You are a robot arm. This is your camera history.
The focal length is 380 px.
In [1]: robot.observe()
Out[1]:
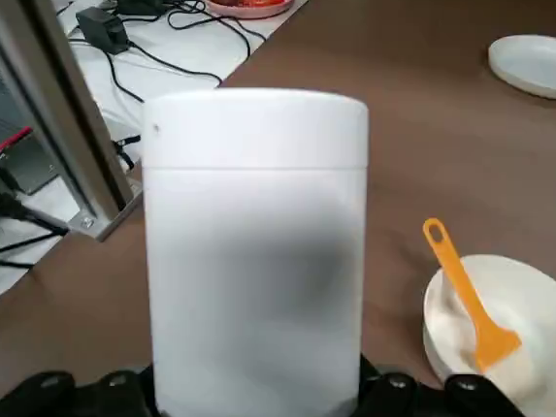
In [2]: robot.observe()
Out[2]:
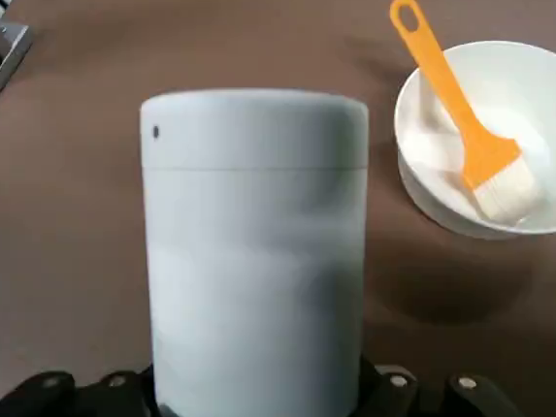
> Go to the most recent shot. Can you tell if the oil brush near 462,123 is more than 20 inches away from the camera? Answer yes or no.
No
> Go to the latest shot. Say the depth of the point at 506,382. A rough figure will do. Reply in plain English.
Looks like 7 inches.
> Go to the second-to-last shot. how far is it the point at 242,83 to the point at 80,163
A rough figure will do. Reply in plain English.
My estimate is 12 inches.
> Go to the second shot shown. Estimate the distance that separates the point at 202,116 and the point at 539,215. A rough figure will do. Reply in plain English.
Around 8 inches, point to point.
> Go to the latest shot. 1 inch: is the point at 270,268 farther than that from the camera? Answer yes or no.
Yes
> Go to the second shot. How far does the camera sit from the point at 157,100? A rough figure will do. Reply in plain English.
3 inches from the camera.
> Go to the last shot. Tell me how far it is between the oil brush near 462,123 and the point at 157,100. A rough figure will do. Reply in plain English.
Just about 7 inches.
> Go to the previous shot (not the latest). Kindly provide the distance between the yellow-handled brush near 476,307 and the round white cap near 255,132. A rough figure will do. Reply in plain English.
Approximately 10 inches.
